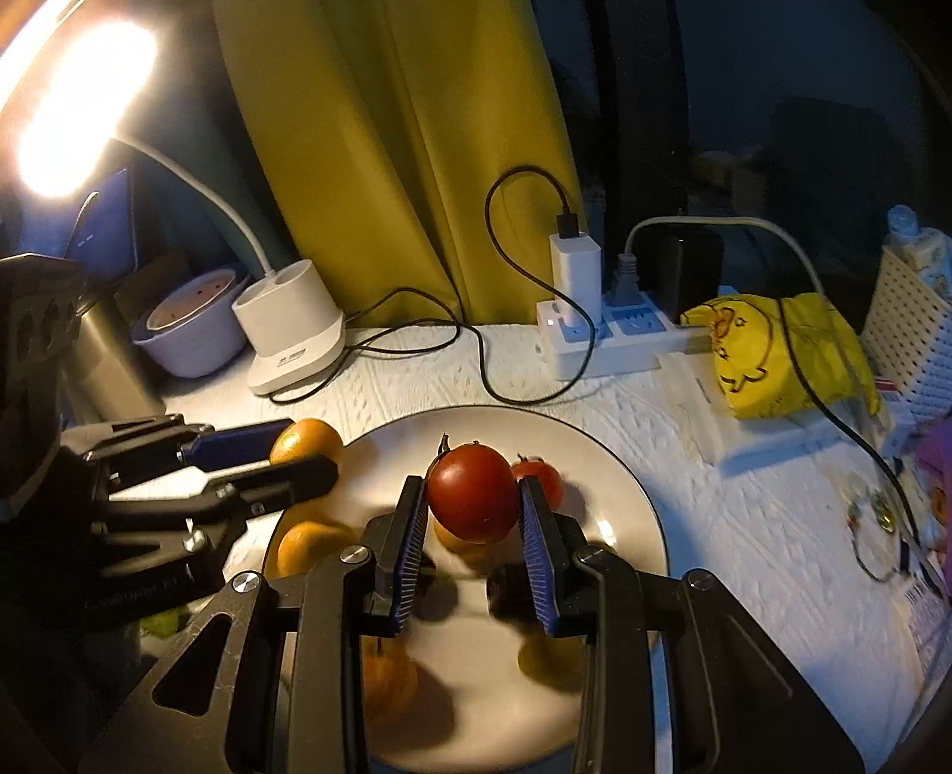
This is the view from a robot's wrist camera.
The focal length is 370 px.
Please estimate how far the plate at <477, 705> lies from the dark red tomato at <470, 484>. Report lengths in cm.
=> 9.6 cm
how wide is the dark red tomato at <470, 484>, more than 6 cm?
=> no
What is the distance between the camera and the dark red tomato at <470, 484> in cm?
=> 10.9 cm
